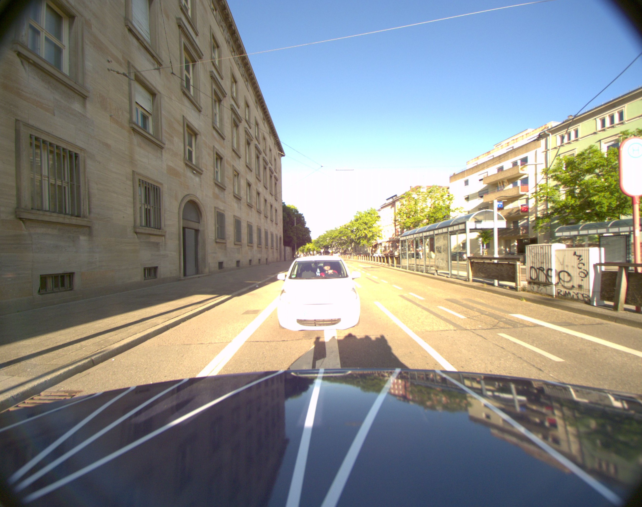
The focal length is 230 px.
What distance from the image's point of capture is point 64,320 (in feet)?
17.8

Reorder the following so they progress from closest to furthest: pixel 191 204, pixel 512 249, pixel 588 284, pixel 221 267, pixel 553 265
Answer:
pixel 588 284 < pixel 553 265 < pixel 191 204 < pixel 221 267 < pixel 512 249

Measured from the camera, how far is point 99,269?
7.49 m

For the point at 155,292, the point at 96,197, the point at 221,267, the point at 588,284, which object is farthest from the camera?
the point at 221,267

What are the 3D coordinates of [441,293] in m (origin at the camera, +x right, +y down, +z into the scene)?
(4.46, 1.40, 8.47)

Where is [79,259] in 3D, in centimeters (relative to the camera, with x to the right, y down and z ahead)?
(-741, 11, 688)

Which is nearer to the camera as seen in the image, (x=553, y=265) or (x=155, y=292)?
(x=553, y=265)

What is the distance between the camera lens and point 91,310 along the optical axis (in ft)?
20.9

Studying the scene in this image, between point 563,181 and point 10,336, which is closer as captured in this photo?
point 10,336

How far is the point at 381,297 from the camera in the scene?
8148mm

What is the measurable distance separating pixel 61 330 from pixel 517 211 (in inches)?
1626

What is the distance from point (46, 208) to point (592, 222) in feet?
117

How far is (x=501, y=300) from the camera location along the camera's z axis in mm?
6998

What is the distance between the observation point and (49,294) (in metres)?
6.25

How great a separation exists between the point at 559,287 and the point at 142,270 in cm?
1411

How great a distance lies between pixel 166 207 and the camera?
35.4 ft

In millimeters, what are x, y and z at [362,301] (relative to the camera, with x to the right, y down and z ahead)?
(1354, 1507, 7501)

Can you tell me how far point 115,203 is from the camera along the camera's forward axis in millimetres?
8111

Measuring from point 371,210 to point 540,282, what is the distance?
217ft

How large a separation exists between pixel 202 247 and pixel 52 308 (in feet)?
26.9

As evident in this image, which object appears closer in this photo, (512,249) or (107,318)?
(107,318)

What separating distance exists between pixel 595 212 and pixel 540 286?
23760mm

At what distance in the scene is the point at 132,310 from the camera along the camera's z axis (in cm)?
648
